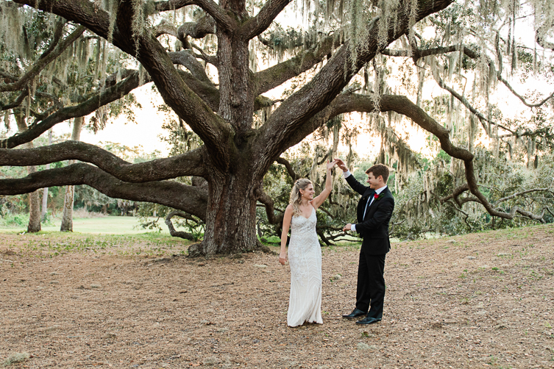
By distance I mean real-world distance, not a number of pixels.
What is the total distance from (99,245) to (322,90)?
7.02 m

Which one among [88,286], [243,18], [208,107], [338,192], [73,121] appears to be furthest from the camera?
[73,121]

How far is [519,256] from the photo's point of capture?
6.46 meters

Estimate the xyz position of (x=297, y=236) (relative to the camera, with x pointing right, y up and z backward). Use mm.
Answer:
(204, -505, -4253)

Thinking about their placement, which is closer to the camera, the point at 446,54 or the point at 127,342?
the point at 127,342

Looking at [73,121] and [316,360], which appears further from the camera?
[73,121]

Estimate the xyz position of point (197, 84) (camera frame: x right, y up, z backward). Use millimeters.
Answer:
(-1597, 2031, -9075)

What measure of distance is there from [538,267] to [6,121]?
1182cm

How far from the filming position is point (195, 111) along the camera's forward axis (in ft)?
23.0

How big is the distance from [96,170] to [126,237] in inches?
213

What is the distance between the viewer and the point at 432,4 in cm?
560

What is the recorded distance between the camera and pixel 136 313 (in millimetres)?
4681

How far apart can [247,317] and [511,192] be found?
10800 millimetres

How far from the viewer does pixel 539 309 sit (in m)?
3.86

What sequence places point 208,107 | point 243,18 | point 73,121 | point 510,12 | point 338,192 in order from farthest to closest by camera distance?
point 73,121 → point 338,192 → point 243,18 → point 208,107 → point 510,12

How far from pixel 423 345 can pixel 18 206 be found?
3359 cm

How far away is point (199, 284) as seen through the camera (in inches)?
238

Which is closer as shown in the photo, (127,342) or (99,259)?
(127,342)

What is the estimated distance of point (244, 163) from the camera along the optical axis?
26.3 ft

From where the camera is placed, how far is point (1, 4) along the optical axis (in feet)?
26.9

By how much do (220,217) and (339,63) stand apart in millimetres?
3450

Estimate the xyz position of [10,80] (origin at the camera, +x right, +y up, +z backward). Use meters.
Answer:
(-5.92, 2.31, -10.25)

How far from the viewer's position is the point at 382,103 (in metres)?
8.28
